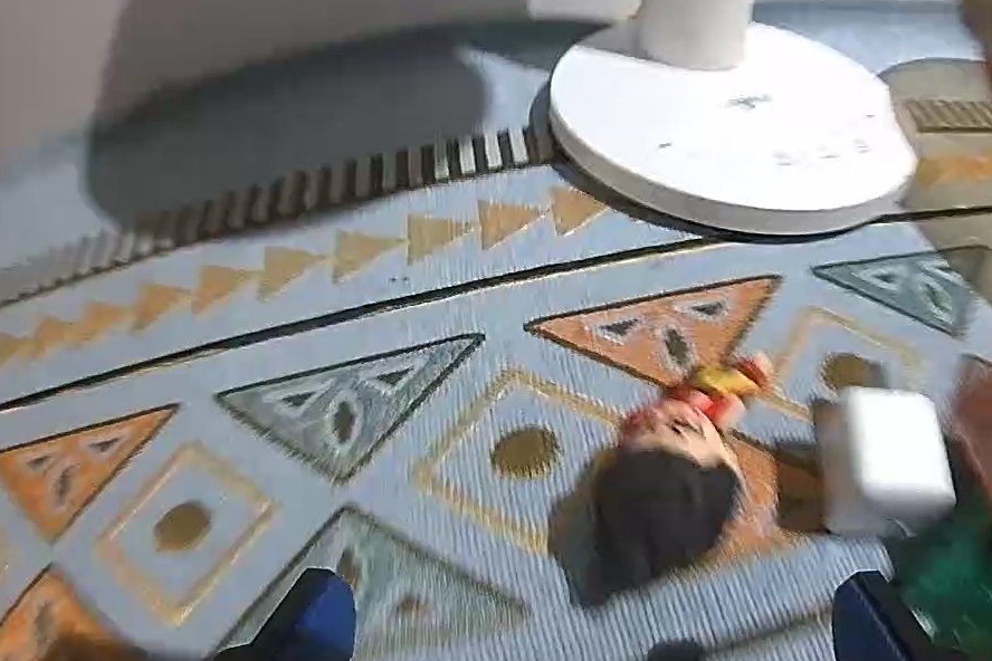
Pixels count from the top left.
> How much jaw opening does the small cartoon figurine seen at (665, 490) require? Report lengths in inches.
1.2in
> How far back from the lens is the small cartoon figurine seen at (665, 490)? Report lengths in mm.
144mm
